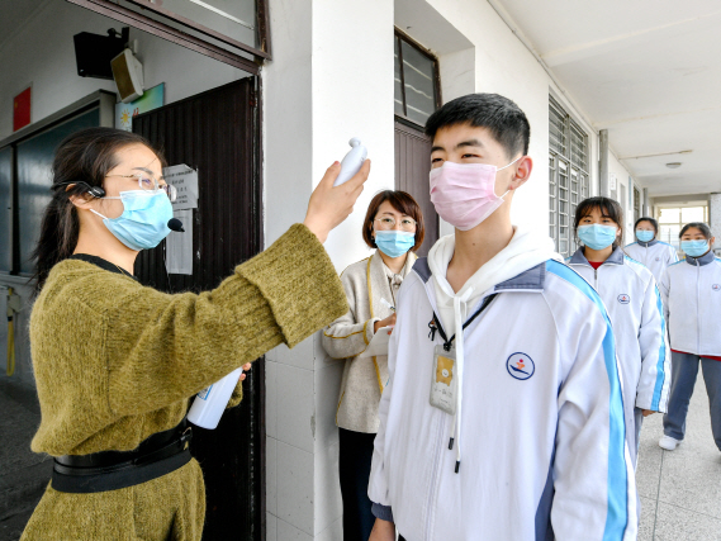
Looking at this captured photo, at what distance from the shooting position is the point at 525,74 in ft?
13.5

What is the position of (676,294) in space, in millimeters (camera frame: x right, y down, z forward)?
(2599, 199, 3376)

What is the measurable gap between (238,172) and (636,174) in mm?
13618

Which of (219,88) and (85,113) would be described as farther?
(85,113)

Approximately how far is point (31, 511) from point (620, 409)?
333 centimetres

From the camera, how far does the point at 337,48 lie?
1.93m

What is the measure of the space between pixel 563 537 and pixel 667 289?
138 inches

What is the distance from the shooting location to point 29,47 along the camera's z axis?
11.7ft

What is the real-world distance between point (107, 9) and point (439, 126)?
48.1 inches

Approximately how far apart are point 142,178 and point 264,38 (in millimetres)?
1218

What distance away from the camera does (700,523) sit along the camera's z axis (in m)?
2.39

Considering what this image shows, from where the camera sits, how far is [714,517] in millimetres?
2436

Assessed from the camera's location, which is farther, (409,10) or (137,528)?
(409,10)

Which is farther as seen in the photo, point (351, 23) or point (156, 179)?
point (351, 23)

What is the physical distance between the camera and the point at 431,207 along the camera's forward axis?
3.22 metres

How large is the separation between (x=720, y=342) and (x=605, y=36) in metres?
3.02

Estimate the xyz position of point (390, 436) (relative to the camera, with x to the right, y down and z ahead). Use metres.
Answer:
(0.09, 0.48, 1.19)

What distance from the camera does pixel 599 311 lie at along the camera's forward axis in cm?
90

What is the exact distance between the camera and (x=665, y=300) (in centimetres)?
353

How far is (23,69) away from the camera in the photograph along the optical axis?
12.1 feet

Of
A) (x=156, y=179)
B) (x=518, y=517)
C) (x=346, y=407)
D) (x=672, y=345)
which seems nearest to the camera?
(x=518, y=517)

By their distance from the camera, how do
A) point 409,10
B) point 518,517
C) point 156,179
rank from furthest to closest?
point 409,10, point 156,179, point 518,517

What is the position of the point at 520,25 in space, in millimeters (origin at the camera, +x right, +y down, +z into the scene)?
(1500, -2296, 3867)
